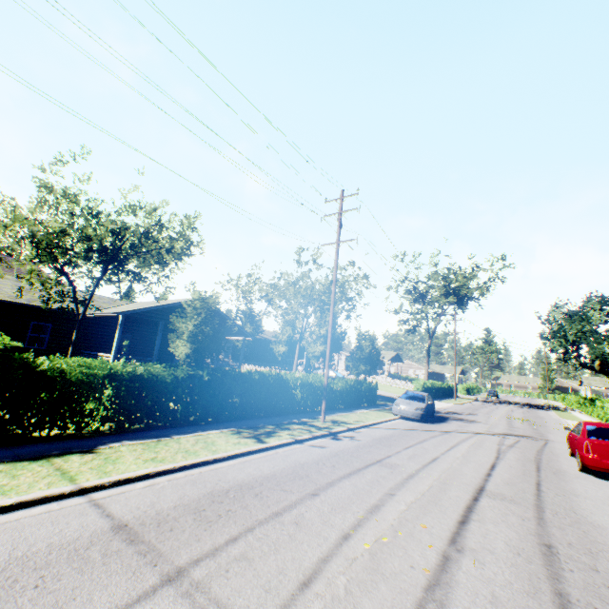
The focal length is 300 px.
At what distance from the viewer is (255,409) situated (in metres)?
13.7

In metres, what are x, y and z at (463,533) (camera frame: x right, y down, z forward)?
(2.76, 3.96, 5.27)

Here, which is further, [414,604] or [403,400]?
[403,400]

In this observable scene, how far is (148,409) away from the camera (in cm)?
964

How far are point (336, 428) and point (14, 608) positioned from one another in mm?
11062

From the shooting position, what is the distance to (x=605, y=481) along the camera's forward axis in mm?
9477

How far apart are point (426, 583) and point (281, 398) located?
11.7 meters

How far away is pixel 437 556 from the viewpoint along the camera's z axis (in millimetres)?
4504

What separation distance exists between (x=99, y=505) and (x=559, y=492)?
10.7 m

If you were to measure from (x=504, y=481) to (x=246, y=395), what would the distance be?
9.49 meters

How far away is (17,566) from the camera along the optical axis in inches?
138

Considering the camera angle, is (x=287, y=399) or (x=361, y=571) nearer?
(x=361, y=571)

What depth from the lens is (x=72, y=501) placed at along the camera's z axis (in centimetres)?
505

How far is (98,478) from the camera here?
577 cm

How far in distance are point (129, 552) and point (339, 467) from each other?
5436 millimetres

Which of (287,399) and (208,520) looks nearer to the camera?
(208,520)

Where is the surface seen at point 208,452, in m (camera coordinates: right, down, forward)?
(-2.51, 3.88, 7.99)

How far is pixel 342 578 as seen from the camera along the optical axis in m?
3.84

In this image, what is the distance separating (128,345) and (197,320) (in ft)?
33.5

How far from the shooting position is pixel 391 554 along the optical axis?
14.6ft

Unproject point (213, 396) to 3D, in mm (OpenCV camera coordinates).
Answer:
(-3593, 3631, 12039)

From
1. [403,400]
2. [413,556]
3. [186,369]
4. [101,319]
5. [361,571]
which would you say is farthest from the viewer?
[101,319]

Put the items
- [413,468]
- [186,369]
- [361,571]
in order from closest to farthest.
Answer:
[361,571], [413,468], [186,369]
